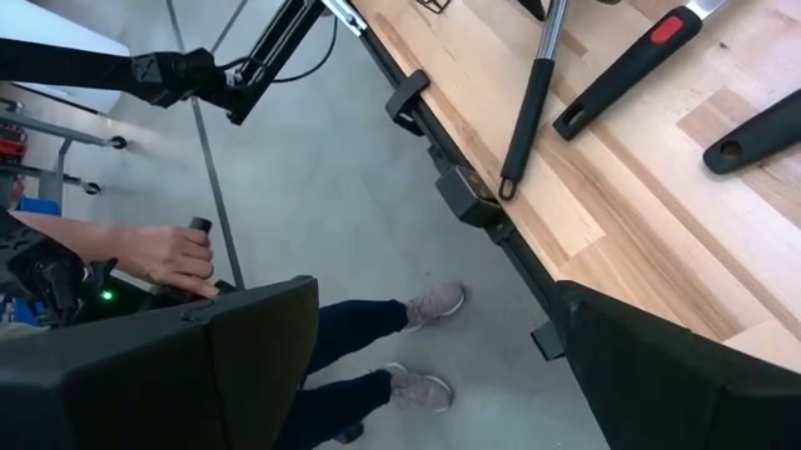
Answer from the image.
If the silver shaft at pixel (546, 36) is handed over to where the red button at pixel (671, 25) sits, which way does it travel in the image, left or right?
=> right
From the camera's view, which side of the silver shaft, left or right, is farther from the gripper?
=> right
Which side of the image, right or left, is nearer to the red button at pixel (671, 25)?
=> right
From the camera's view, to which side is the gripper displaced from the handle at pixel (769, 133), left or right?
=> left
